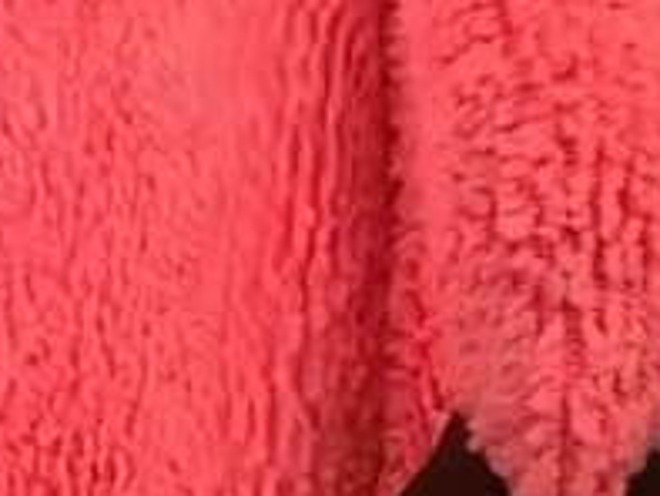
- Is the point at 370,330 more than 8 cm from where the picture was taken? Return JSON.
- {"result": true}
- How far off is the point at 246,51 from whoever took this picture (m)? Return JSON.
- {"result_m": 0.115}
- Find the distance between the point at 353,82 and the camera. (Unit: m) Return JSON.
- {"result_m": 0.111}
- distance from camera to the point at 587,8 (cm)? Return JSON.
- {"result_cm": 8.9}
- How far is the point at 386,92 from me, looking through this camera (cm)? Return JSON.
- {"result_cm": 10.9}
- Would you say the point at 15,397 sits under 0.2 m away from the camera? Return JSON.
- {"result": true}
